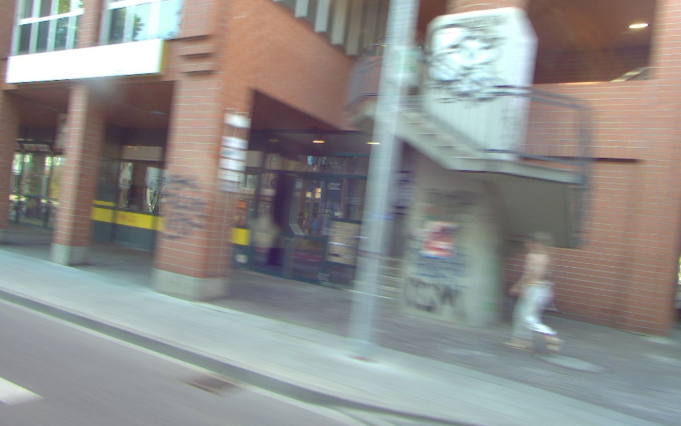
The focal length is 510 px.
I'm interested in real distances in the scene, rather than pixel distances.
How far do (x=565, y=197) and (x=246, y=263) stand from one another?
7.90 m

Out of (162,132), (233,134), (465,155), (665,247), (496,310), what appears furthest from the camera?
(162,132)

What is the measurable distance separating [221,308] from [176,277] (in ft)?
3.23

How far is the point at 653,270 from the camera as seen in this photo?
10.7m

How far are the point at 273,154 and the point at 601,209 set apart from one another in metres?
7.72

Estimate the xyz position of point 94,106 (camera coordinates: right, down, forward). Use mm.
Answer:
(-5167, -2143, 10635)

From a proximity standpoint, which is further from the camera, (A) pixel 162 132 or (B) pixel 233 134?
(A) pixel 162 132

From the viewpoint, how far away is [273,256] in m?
13.9

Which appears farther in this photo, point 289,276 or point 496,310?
point 289,276

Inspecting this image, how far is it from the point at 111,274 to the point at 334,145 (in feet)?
21.3

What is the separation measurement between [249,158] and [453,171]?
691 centimetres

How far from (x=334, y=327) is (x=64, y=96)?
28.5ft

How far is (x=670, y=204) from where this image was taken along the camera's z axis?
10.8 meters

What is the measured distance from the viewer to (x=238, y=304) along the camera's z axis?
8527 mm

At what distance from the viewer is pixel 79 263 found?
10.5m

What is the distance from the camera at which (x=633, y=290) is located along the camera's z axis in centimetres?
1090

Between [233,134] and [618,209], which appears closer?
[233,134]

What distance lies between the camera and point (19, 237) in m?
14.8

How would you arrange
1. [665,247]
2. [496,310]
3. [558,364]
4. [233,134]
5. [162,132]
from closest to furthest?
[558,364] → [233,134] → [496,310] → [665,247] → [162,132]

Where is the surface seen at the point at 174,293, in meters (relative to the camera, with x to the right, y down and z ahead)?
(-2.78, 1.30, 8.37)

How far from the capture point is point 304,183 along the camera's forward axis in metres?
12.5

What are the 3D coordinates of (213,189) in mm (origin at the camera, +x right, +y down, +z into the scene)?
(-2085, -367, 8309)

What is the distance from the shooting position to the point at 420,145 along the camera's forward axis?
8021 mm
